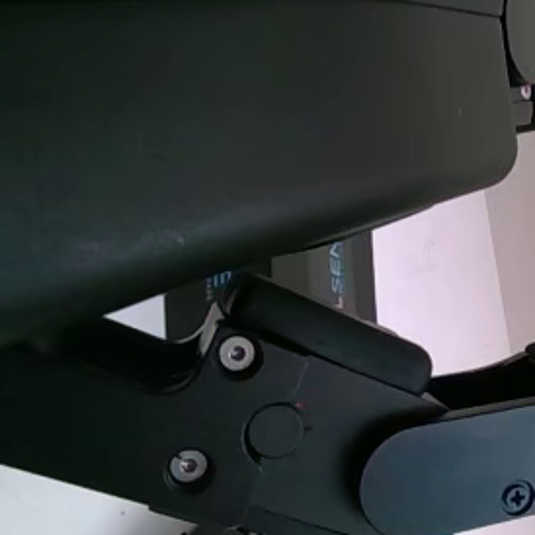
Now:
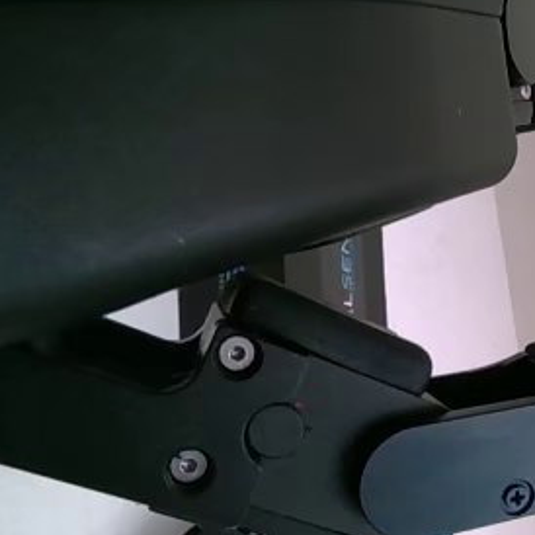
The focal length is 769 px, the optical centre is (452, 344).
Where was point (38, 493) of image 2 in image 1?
[20, 503]
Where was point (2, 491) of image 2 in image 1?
out of view
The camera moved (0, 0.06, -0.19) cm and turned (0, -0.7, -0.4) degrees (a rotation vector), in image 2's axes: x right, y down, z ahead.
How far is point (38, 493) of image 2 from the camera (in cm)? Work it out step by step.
Same point in image 1: (20, 503)
Lens distortion: small
Without the rotation = (20, 503) rotated by (0, 0.7, 0.4) degrees = (31, 499)
Shift in x = 31 - 38 = -7 px, too small to triangulate
Estimated depth ≈ 11.7 cm
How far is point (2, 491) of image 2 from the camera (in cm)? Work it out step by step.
Same point in image 1: out of view, so can't triangulate
Estimated depth ≈ 11.2 cm
